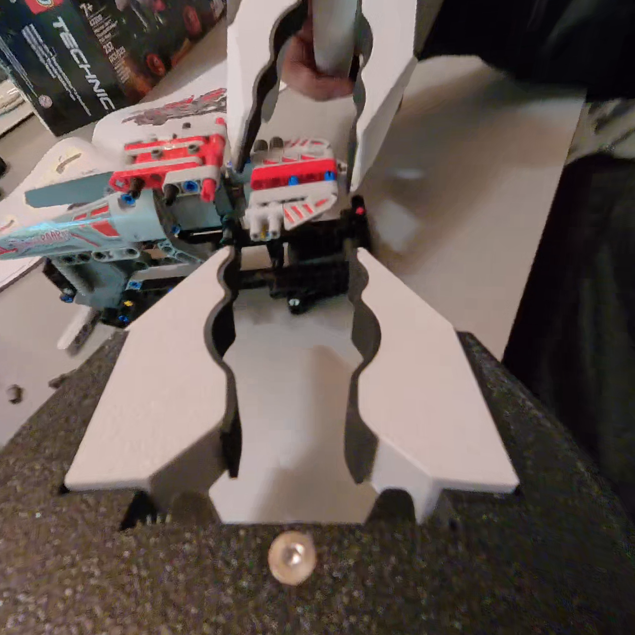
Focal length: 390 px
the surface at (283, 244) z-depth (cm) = 19.4
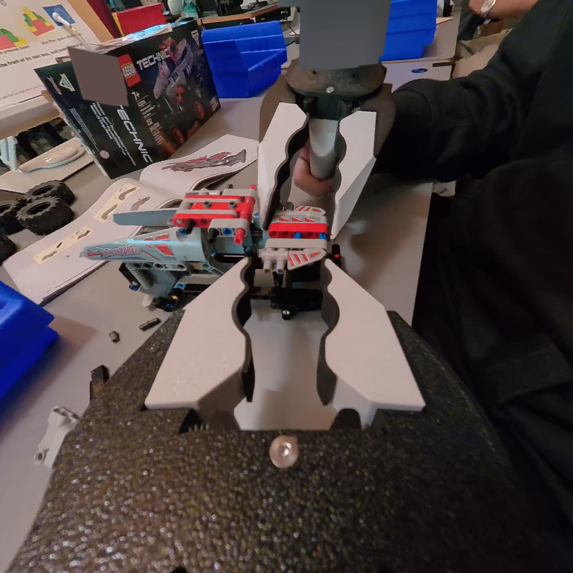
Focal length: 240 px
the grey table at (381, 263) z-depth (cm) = 22.2
